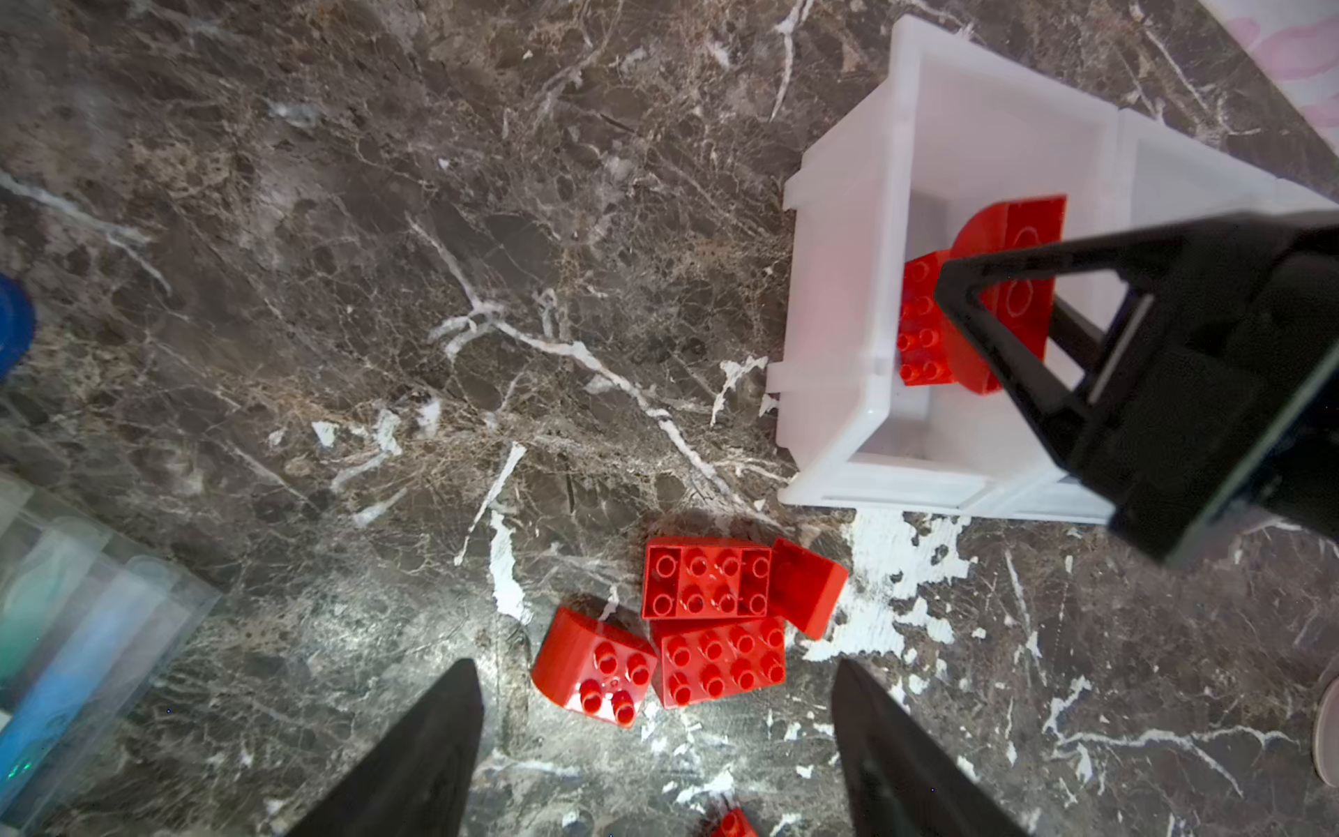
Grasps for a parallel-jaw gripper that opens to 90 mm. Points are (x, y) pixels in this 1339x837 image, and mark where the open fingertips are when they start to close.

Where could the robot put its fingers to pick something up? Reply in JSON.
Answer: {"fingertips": [[667, 711], [683, 513]]}

